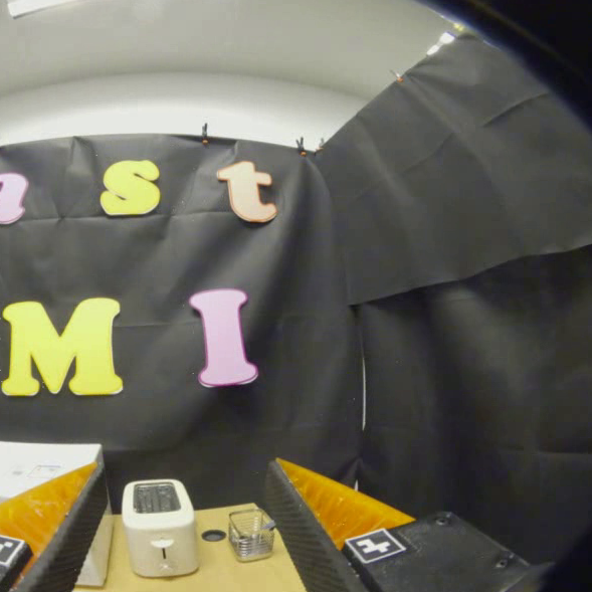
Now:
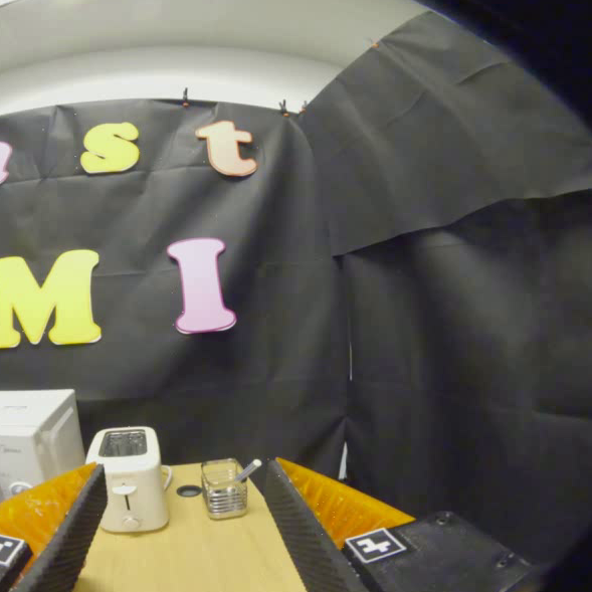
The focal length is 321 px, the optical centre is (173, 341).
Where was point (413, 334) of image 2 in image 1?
[427, 384]
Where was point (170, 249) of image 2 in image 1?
[192, 300]
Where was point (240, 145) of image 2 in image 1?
[261, 188]
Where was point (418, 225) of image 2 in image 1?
[436, 279]
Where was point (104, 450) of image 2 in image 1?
[136, 505]
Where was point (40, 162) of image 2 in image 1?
[58, 199]
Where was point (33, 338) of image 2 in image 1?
[53, 387]
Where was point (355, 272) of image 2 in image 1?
[371, 322]
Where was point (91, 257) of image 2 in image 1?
[112, 306]
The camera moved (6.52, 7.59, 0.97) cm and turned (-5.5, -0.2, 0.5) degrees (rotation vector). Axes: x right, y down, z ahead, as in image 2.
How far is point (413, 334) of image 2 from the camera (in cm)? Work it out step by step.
Same point in image 1: (427, 384)
Lens distortion: too large to triangulate
Depth: about 60.6 cm
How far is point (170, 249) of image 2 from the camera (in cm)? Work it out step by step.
Same point in image 1: (192, 300)
Lens distortion: too large to triangulate
Depth: about 89.1 cm
